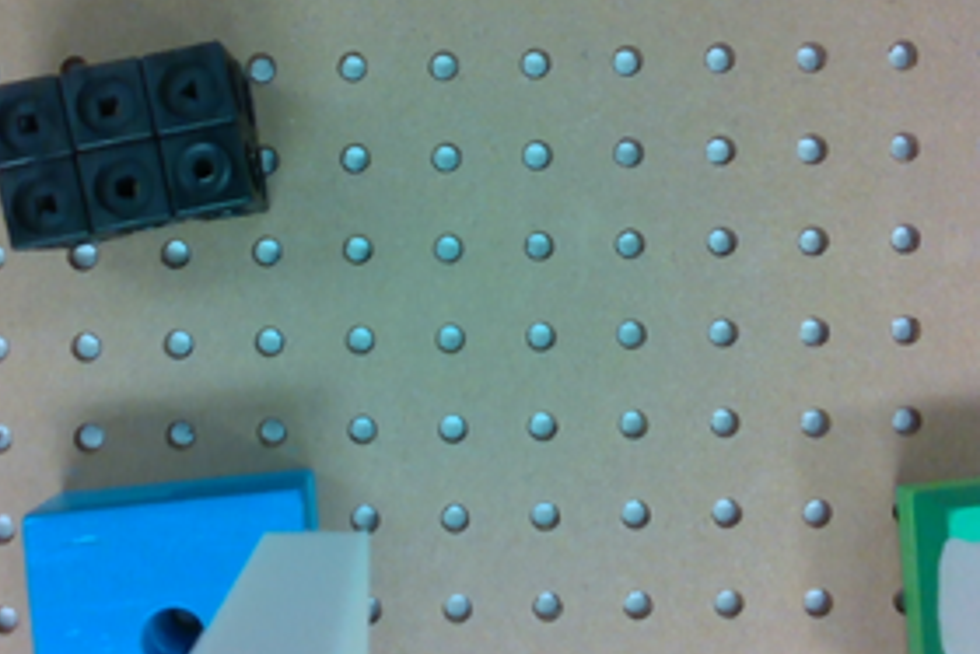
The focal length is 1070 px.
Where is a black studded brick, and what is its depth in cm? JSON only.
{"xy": [120, 148], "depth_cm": 26.6}
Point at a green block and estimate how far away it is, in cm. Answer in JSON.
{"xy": [922, 599], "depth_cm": 28.9}
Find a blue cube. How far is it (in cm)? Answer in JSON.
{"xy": [124, 589], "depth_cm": 27.4}
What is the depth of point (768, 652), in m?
0.30
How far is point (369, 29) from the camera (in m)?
0.29
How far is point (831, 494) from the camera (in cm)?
29.9
